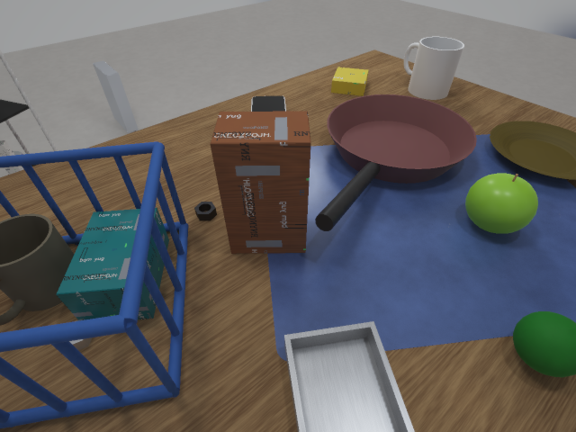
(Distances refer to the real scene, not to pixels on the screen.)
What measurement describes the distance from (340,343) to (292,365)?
0.06 metres

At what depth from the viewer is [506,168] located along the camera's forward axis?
1.803 feet

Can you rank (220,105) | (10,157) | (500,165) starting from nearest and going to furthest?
1. (10,157)
2. (500,165)
3. (220,105)

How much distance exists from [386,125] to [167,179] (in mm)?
433

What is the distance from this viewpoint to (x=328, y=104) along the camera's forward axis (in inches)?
28.14

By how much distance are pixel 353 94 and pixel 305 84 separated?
0.12 metres

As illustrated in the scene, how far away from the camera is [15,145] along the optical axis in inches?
86.92

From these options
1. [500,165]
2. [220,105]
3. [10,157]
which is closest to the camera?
[10,157]

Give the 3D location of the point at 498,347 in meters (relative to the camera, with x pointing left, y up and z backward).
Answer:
(-0.210, -0.132, -0.337)

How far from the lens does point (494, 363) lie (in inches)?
12.84

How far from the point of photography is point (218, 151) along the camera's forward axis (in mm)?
318

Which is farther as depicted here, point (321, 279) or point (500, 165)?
point (500, 165)

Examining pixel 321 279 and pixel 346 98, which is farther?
pixel 346 98

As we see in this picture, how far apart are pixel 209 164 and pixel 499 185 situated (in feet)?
1.38

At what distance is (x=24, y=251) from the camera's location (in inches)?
15.31

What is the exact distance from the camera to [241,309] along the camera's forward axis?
369 mm

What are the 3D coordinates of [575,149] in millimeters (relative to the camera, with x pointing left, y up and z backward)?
(-489, 112, -572)

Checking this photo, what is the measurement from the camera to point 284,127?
33.2 centimetres

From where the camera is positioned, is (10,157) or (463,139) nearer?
(10,157)

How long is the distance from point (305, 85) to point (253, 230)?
51.0 centimetres

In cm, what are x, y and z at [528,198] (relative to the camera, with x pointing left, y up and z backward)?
(-28.5, 2.1, -39.8)

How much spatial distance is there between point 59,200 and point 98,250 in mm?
212

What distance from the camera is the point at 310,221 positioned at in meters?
0.47
